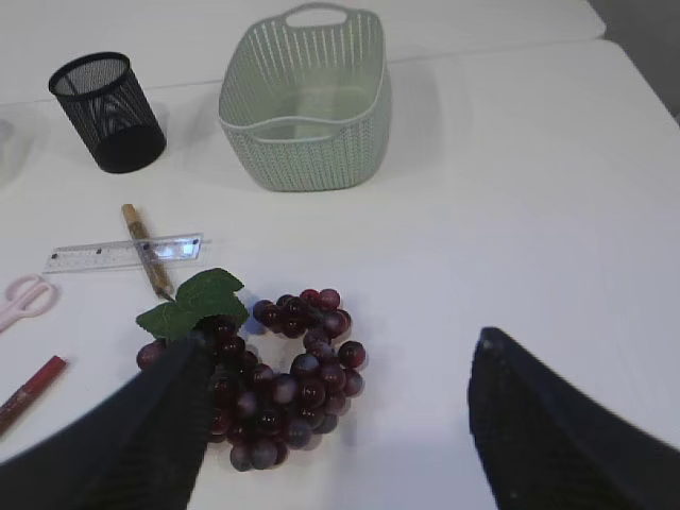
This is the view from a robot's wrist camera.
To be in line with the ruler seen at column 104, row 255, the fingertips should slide 21.0 centimetres left.
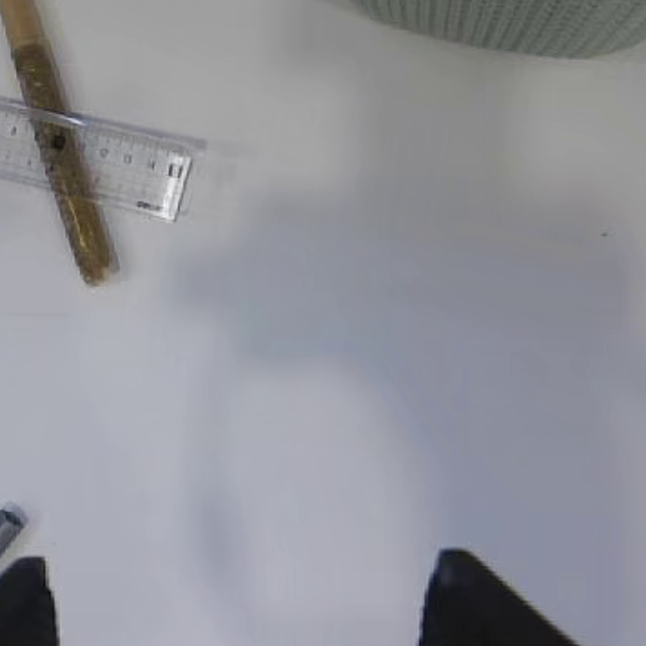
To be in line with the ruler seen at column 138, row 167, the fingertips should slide 3.2 centimetres left.
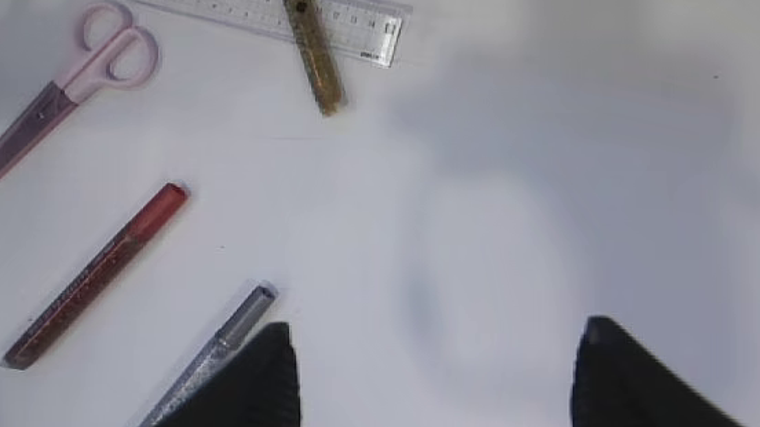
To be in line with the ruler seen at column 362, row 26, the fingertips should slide 3.0 centimetres left.
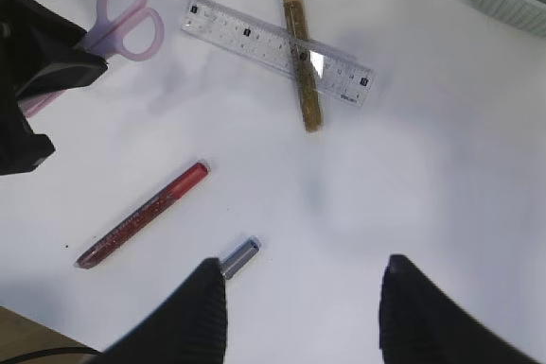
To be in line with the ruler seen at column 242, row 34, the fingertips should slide 4.0 centimetres left.
